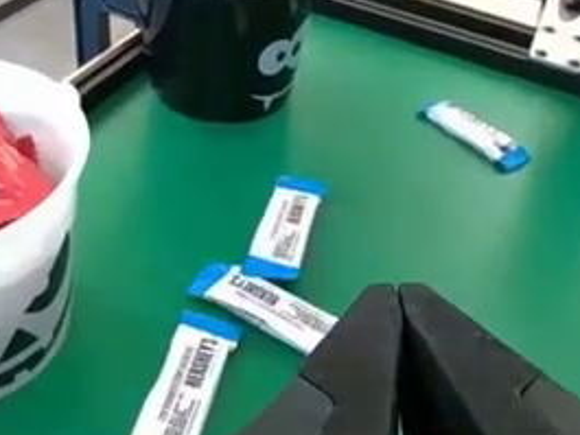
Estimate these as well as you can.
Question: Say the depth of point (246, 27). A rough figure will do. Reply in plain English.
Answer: 47 centimeters.

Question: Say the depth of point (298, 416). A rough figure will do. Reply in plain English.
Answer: 7 centimeters.

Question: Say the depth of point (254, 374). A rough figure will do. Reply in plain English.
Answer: 37 centimeters.

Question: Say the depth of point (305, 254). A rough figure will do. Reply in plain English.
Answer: 44 centimeters.

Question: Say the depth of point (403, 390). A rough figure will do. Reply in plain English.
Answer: 9 centimeters.

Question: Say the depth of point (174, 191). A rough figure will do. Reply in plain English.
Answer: 47 centimeters.

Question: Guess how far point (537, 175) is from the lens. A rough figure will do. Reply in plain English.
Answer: 52 centimeters, roughly.

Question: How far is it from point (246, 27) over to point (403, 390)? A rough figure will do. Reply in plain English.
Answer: Around 41 centimeters.

